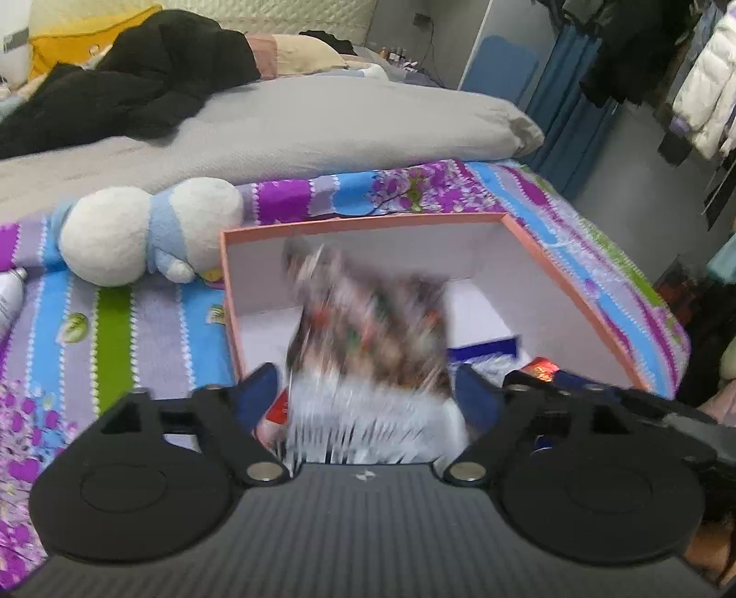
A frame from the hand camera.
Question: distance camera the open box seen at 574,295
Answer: I'd say 33.5 cm.

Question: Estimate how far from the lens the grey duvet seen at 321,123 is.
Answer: Depth: 59.3 cm.

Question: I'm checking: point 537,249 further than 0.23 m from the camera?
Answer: Yes

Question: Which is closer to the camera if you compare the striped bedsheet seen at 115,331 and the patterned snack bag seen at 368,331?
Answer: The patterned snack bag, by the look of it.

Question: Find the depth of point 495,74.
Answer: Depth: 145.0 cm.

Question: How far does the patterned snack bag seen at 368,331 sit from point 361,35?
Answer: It comes to 201.7 cm.

